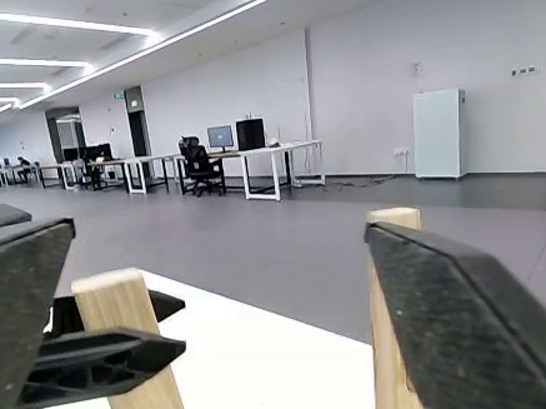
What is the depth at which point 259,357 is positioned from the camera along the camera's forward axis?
497 millimetres

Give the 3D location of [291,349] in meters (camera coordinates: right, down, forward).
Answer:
(0.023, 0.192, 0.510)

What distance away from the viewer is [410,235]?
0.290ft

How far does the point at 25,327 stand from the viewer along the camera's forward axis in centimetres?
7.1

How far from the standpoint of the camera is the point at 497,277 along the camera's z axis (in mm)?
70

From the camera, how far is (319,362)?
48.0cm

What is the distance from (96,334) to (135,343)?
1.9cm

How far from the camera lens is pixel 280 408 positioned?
40.7 cm

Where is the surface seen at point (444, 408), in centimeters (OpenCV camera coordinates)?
(3.0, 3.7, 7.3)

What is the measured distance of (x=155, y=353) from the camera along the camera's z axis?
0.531ft

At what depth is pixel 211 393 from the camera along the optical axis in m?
0.43

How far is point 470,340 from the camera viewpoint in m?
0.07

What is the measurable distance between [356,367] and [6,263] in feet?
1.53

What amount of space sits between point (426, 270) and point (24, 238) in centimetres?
8.1

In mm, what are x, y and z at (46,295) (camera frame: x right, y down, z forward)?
(-51, 21, 79)

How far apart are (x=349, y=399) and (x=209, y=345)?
7.92 inches

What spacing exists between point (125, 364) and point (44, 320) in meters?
0.09

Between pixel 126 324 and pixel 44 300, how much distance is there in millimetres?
121
